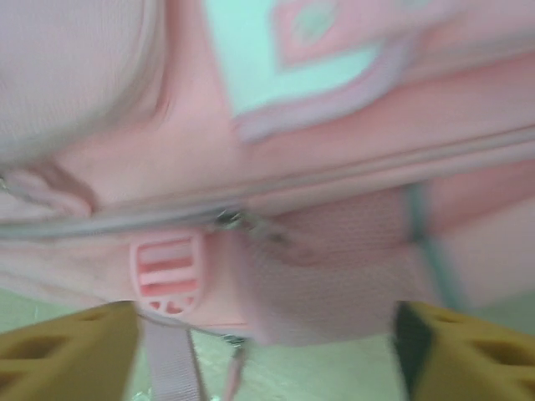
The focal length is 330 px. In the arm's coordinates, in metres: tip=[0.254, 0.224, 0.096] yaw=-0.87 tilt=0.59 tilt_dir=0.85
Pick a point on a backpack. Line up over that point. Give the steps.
Backpack: at (177, 200)
Going straight down, the gripper lands at: (282, 298)
Offset right in the picture ≈ -0.042 m
Offset up in the picture ≈ 0.040 m
Picture right, in the arm's axes = (cos(yaw), sin(yaw)) = (cos(-0.87), sin(-0.87)) = (0.645, -0.764)
Picture up, in the arm's axes = (-sin(yaw), cos(yaw)) = (0.764, 0.645)
Move = offset right × picture right + offset up × picture up = -0.042 × (0.645, -0.764) + 0.040 × (0.764, 0.645) = (0.003, 0.058) m
Target = tip + move = (0.254, 0.224) + (0.003, 0.058) = (0.257, 0.282) m
Length of the move = √(0.003² + 0.058²) = 0.058 m
Lined up already (within 0.02 m)? 0.058 ≥ 0.02, so no
